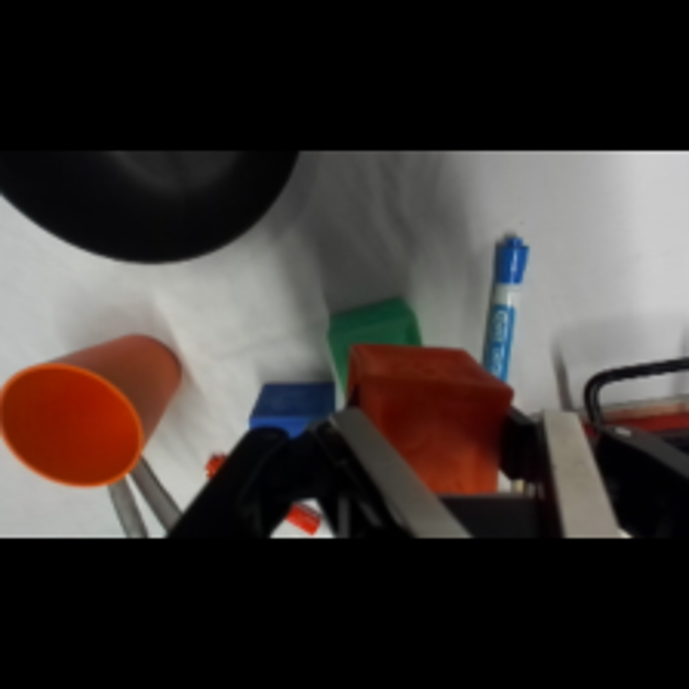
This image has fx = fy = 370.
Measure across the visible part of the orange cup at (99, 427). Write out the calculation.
Actual span: about 7.8 cm
Endpoints: (75, 354), (118, 482)
Span in pixels = sqrt((118 - 75)^2 + (482 - 354)^2) = 135 px
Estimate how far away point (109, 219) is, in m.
0.21
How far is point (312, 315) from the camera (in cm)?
26.8
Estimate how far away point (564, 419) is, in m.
0.11
